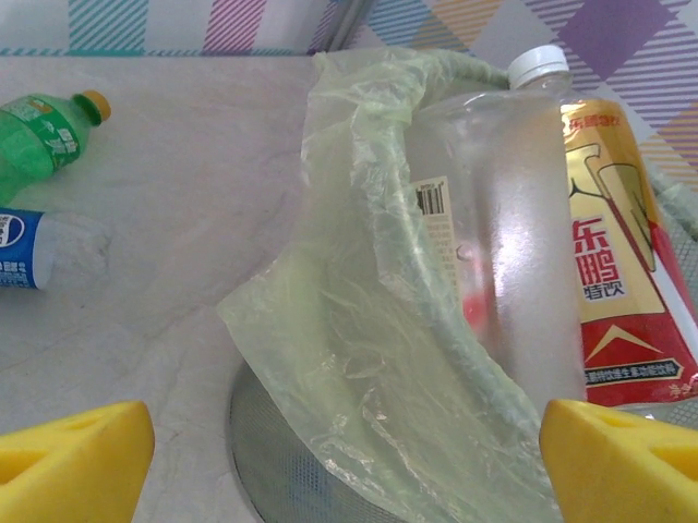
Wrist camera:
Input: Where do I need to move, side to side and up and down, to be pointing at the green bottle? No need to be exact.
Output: Adjust 243 mm left and 18 mm up.
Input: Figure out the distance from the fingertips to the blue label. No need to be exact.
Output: I estimate 309 mm.
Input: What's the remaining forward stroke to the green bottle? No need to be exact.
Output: About 291 mm along the axis.
